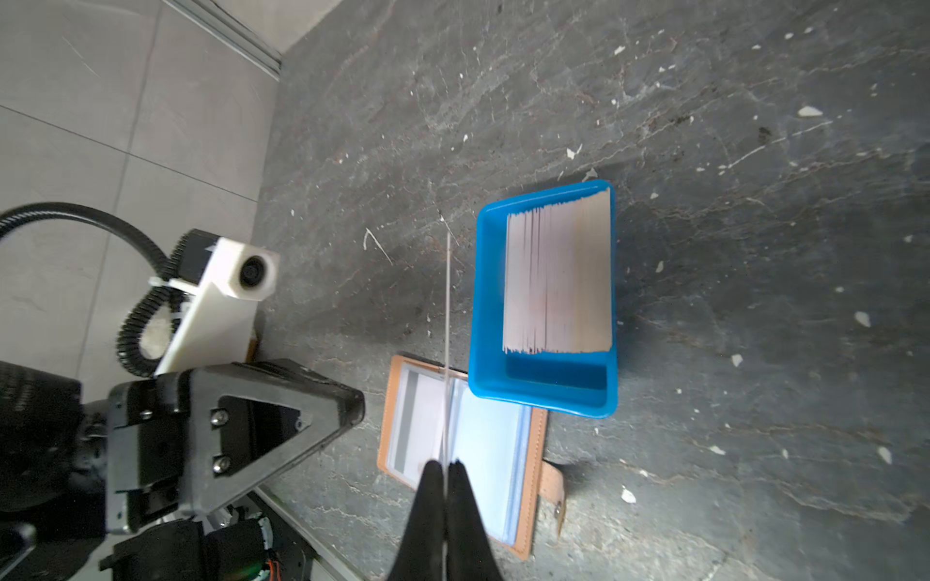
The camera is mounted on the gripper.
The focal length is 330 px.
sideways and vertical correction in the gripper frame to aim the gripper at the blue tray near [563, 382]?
right: 8.1 cm; down: 7.0 cm
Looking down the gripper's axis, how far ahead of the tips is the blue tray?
11.9 cm
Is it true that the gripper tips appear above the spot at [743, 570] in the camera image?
yes
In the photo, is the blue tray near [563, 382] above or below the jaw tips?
above
